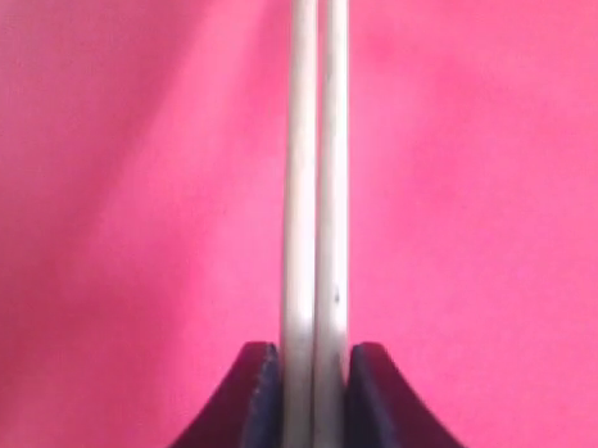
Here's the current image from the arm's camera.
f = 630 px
far object point (406,434) vs point (247,48) ... point (247,48)
straight-line distance point (543,9) to point (506,398) (cm) ... 11
point (247,48) distance from point (571,60) (cm) ... 9
depth to point (506,398) (cm) ... 17
point (358,145) to point (229,180) straight line (cm) ... 4
